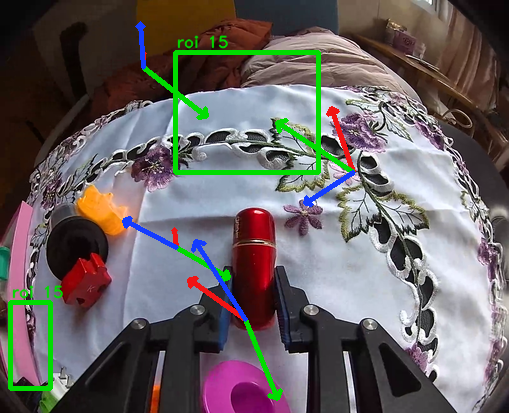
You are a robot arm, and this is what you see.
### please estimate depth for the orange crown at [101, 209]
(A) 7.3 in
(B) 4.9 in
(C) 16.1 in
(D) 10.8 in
(B)

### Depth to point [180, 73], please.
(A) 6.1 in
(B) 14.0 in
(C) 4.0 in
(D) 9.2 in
(B)

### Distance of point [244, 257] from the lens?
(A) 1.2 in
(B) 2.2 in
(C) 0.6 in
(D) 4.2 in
(D)

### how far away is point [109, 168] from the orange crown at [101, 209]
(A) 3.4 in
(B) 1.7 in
(A)

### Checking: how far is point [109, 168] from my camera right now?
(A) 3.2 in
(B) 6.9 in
(B)

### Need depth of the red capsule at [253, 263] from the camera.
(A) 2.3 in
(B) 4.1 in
(B)

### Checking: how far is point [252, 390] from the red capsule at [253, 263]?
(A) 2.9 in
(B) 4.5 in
(A)

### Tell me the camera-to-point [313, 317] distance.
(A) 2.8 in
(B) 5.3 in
(A)

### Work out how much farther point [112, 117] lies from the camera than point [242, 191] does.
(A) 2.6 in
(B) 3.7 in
(B)

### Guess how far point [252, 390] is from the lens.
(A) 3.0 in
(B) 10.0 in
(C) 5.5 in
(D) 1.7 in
(A)

